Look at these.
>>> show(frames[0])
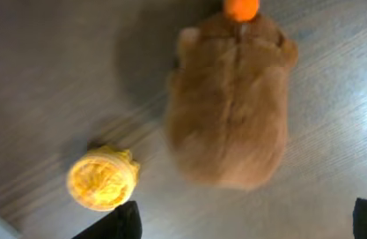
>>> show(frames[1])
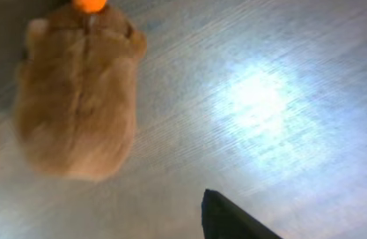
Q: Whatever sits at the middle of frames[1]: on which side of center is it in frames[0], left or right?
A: right
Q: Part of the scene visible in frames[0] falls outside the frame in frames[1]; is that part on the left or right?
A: left
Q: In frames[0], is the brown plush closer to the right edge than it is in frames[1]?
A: yes
